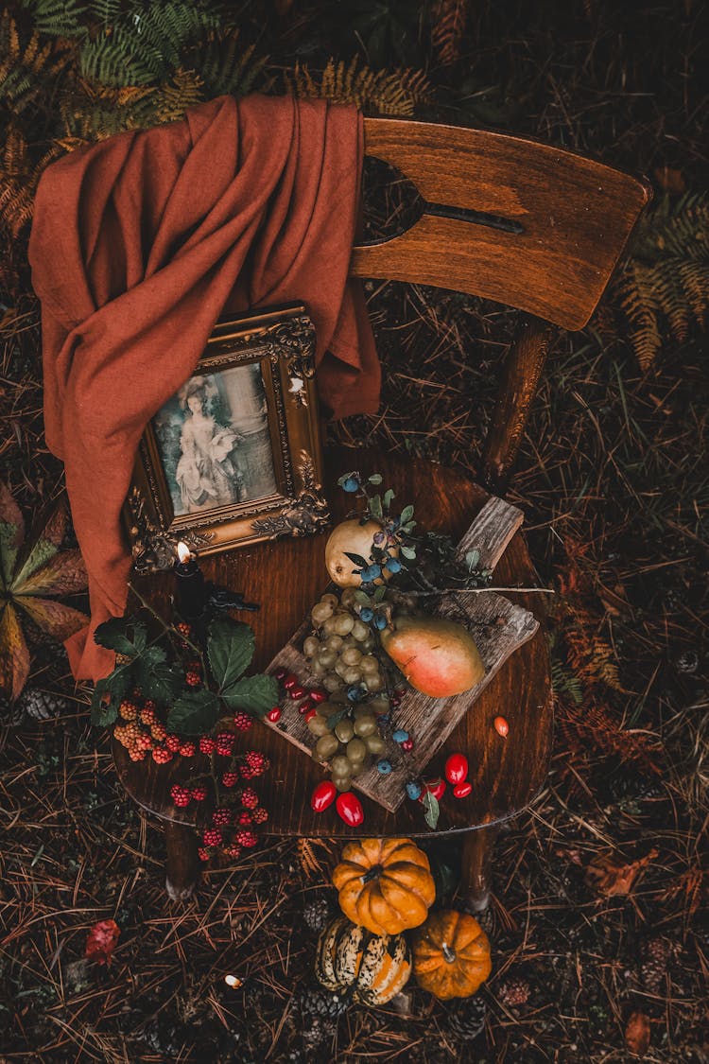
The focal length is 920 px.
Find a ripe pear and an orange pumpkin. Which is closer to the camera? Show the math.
Ripe pear: pixel (434, 654), depth ≈ 74.1 cm
Orange pumpkin: pixel (385, 884), depth ≈ 92.2 cm
Compare the depths: 74.1 < 92.2
Closer to the camera: ripe pear
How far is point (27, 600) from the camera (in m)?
1.052
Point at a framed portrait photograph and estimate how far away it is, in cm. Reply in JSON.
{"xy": [233, 444], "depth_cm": 80.5}
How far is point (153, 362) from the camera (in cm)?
71.2
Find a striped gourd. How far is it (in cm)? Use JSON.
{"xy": [361, 962], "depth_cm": 97.0}
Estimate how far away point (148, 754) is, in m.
0.780
